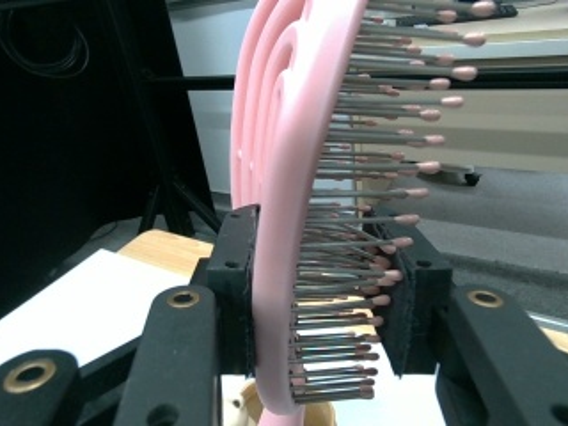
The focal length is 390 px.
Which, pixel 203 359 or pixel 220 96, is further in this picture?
pixel 220 96

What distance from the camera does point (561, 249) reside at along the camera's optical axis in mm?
1391

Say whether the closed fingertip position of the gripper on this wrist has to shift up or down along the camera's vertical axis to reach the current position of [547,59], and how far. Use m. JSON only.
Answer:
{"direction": "up", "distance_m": 0.422}

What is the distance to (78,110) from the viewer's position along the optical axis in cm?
138.6

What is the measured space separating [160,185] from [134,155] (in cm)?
16.9

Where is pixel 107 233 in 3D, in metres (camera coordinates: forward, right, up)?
(1.788, -0.826, -0.096)

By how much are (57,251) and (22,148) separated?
0.411 metres

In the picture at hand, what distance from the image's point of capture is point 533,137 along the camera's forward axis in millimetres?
1189

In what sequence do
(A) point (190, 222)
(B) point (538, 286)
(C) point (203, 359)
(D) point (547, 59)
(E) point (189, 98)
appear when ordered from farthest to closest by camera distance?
(A) point (190, 222)
(E) point (189, 98)
(B) point (538, 286)
(D) point (547, 59)
(C) point (203, 359)

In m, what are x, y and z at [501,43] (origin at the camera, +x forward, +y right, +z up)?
(1.076, 0.607, 0.473)

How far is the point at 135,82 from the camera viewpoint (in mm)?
1421

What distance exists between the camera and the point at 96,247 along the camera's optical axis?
5.672 feet

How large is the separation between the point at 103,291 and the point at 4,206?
954mm

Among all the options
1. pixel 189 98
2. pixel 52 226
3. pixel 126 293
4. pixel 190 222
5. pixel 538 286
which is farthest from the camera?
pixel 190 222

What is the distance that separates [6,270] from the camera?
4.158 feet

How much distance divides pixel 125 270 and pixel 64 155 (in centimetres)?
102.9

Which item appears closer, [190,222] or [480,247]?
[480,247]

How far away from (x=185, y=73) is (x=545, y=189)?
167.4 centimetres

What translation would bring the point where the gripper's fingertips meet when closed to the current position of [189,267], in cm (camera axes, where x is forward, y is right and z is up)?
(46.9, -15.1, -7.6)

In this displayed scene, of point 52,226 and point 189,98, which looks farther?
point 189,98

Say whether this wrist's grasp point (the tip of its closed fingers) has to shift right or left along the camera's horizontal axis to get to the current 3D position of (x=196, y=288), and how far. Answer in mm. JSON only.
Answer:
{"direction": "left", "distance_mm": 24}

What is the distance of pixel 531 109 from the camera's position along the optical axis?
1.151 m

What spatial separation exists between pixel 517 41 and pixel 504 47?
0.101 ft

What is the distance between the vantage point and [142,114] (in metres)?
1.478

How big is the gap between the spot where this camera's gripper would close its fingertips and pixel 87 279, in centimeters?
54.2

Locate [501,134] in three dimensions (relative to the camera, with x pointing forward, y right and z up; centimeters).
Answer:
(122.7, 69.0, 25.1)

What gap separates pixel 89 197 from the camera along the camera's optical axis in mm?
1505
